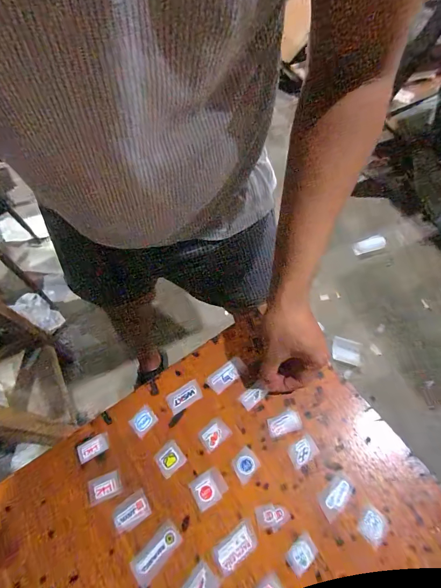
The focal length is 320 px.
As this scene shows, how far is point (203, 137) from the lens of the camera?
29.5 cm

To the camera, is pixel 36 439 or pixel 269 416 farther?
pixel 36 439

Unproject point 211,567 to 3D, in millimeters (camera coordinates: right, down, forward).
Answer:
(-10, 298, 347)

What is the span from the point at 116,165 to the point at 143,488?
0.37 metres

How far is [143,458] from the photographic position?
0.40 meters

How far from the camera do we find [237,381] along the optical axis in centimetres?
43.9

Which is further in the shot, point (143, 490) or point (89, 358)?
point (89, 358)

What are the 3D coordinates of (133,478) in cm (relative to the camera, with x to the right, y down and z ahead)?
(-10.7, 22.6, 39.1)

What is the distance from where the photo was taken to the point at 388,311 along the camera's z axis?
1371 mm

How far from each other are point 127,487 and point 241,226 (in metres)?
0.38

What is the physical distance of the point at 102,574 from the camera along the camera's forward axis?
0.35 meters

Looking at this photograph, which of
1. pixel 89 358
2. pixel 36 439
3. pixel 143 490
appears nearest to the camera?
pixel 143 490

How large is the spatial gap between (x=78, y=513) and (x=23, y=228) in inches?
60.28

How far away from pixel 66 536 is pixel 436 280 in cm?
147.8

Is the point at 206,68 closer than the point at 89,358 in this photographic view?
Yes

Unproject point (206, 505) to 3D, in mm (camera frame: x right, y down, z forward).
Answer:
(-16, 248, 373)

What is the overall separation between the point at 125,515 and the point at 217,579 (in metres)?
0.12

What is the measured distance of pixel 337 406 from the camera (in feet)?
1.38

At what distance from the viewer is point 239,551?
352mm

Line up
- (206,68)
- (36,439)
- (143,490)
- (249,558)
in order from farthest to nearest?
(36,439) → (143,490) → (249,558) → (206,68)

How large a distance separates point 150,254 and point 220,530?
0.37m

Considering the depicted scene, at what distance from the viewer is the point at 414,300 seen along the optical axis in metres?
1.34

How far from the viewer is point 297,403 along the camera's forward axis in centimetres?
42.4
